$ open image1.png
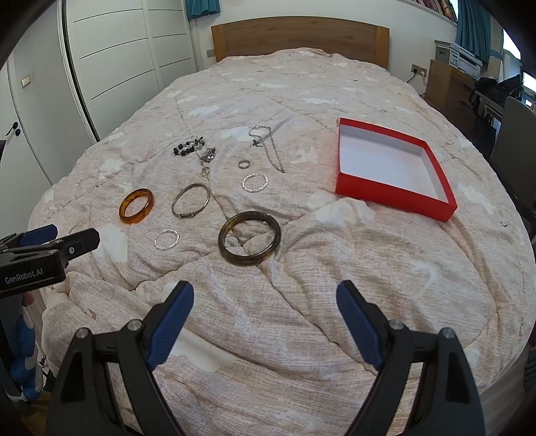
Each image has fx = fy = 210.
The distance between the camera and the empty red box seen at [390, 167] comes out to 31.9 cm.
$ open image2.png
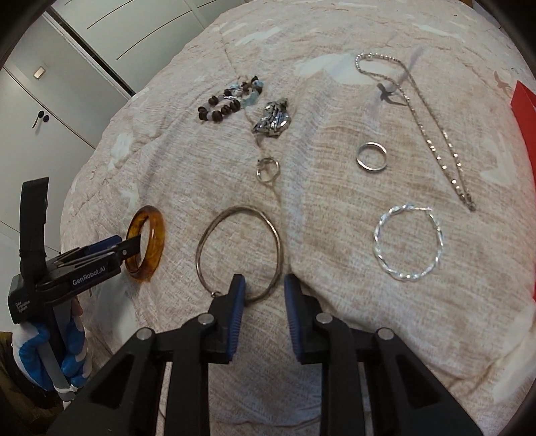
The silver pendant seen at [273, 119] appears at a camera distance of 14.7 cm.
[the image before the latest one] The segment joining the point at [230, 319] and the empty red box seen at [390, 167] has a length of 35.9 cm.
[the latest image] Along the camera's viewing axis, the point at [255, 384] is 9.3 cm out.
